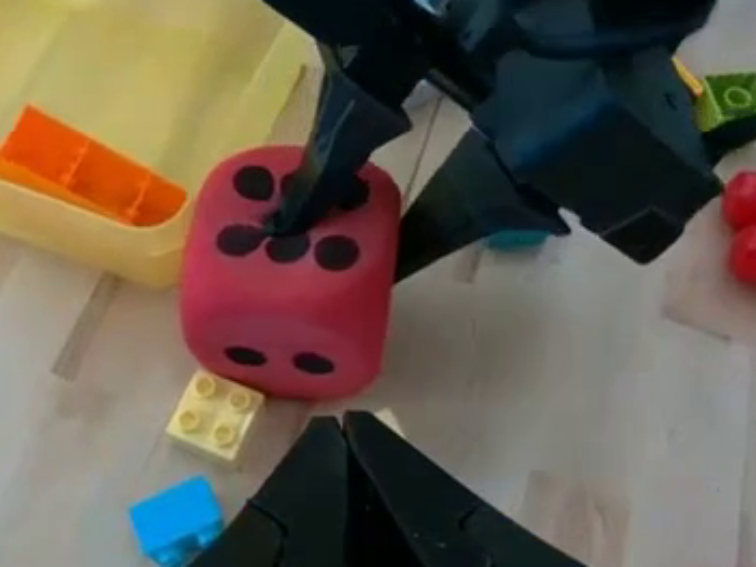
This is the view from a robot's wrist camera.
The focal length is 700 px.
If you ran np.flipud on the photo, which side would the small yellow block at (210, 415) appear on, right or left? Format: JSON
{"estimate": "left"}
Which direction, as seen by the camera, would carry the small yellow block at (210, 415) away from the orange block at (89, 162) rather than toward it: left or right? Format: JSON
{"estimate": "right"}
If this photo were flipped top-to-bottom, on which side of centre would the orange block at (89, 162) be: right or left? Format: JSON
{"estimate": "left"}
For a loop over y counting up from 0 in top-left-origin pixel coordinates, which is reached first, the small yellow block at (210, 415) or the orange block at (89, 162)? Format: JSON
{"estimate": "the orange block"}
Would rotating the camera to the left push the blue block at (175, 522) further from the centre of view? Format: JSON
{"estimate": "no"}
